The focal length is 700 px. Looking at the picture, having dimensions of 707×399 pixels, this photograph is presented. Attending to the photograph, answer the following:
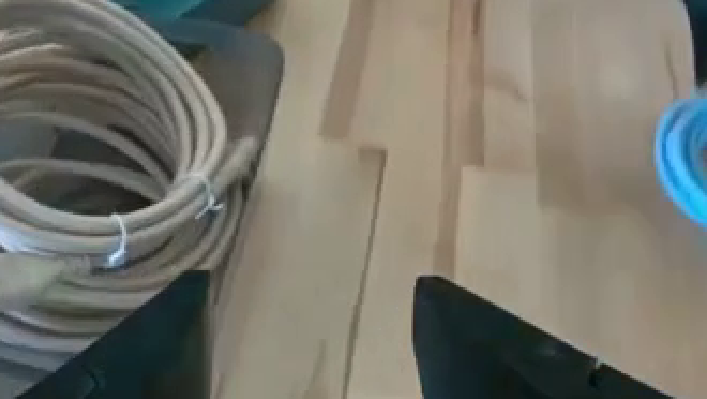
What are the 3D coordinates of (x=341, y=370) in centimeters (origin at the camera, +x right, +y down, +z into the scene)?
(-0.7, 7.9, 32.7)

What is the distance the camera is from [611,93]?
0.483 metres

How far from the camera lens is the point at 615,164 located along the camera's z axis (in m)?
0.441

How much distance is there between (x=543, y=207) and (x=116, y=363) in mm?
363

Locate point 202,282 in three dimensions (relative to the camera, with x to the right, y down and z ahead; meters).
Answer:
(-0.023, 0.012, 0.102)

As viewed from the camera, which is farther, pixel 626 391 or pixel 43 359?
pixel 43 359

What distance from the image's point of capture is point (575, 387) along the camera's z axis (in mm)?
74

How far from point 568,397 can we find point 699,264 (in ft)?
1.195

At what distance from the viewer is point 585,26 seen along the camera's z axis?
1.740 ft

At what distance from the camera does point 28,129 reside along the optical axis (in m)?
0.333

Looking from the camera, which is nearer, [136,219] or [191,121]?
[136,219]

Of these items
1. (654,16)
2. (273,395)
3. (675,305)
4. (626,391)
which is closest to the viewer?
(626,391)

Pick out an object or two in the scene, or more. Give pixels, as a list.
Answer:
- clear tray (245, 58)

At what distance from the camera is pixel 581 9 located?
21.43 inches

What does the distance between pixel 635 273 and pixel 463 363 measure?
0.328 meters

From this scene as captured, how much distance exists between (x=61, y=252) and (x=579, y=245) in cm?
27.5

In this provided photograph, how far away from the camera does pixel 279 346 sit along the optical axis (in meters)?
0.330

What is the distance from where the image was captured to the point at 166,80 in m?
0.319
